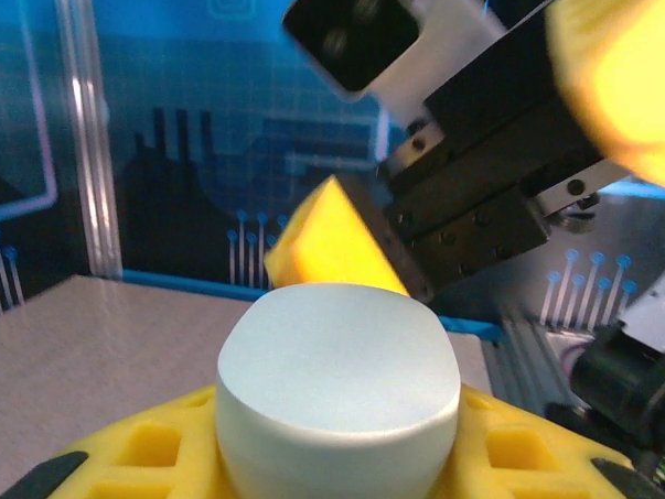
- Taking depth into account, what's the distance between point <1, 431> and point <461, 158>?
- Approximately 50.7 centimeters.
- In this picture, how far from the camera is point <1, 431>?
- The depth is 42.1 centimeters.
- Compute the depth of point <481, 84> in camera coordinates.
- 14.8 centimeters from the camera.
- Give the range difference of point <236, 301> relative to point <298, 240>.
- That's about 57.9 centimeters.
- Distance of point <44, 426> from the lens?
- Estimated at 42.9 centimeters.
